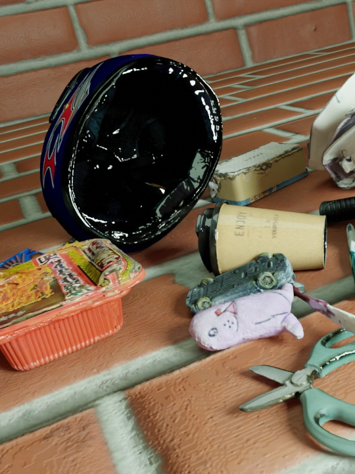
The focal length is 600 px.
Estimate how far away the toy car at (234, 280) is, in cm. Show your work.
Edges: (185, 299), (292, 267)
True span parallel to the image plane ≈ 11.9 cm
Span in the image = √((292 − 185)² + (299 − 267)²) = 112 px
Depth = focal length × true span / span in the image = 600 × 11.9 / 112 = 63.8 cm
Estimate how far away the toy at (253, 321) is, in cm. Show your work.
Edges: (189, 332), (291, 309)
True span parallel to the image plane ≈ 10.0 cm
Span in the image = √((291 − 189)² + (332 − 309)²) = 105 px
Depth = focal length × true span / span in the image = 600 × 10.0 / 105 = 57.1 cm
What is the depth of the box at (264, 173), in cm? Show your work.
Edges: (210, 193), (305, 156)
True span parallel to the image plane ≈ 17.2 cm
Span in the image = √((305 − 210)² + (193 − 156)²) = 102 px
Depth = focal length × true span / span in the image = 600 × 17.2 / 102 = 101.2 cm
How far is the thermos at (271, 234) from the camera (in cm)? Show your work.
Edges: (197, 239), (326, 239)
True span parallel to the image plane ≈ 14.9 cm
Span in the image = 326 − 197 = 129 px
Depth = focal length × true span / span in the image = 600 × 14.9 / 129 = 69.3 cm
